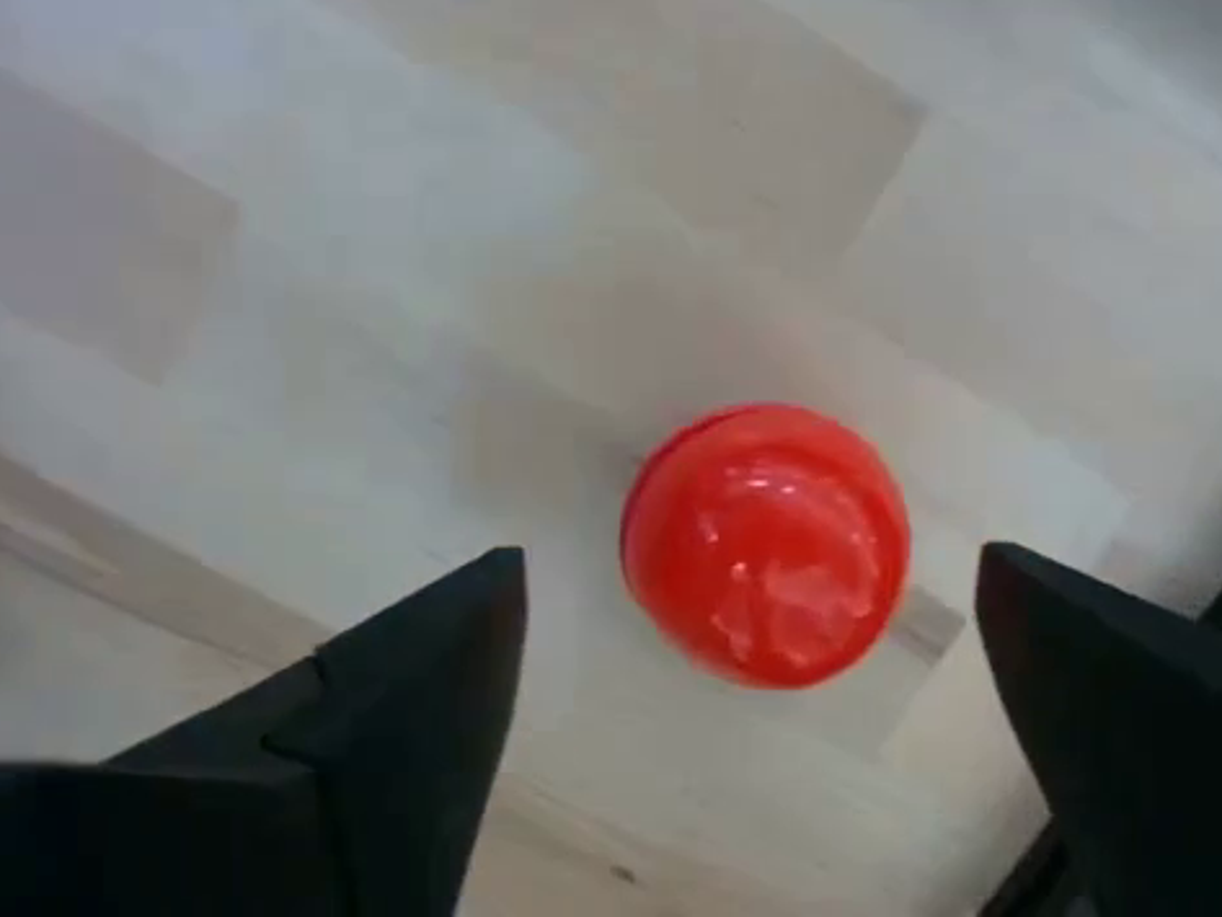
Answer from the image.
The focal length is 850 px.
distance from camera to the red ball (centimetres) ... 15
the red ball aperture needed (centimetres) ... 5
